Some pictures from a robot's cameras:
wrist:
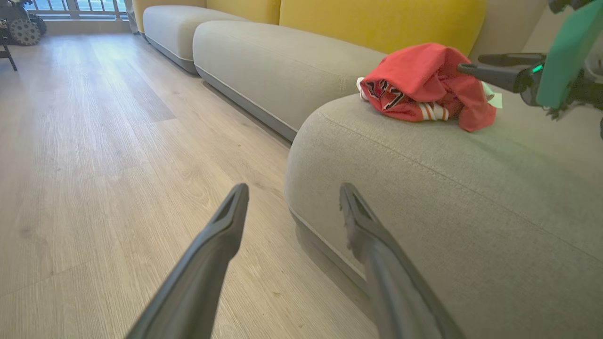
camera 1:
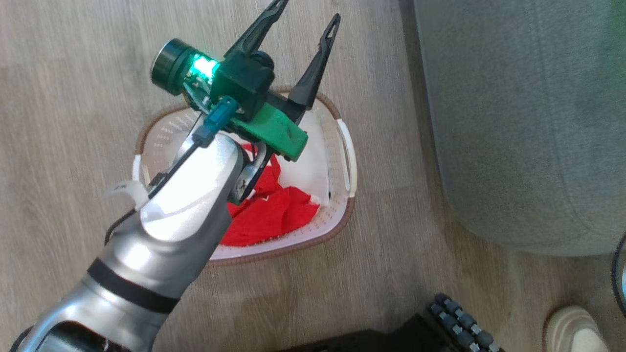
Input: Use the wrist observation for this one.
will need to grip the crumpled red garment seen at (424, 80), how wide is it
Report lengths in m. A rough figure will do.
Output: I'd say 0.11 m.
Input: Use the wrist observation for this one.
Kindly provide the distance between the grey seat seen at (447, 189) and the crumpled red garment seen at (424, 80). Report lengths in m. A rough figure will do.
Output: They're about 0.15 m apart.
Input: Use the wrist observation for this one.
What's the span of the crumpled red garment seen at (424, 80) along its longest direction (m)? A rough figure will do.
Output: I'd put the crumpled red garment seen at (424, 80) at 0.16 m.
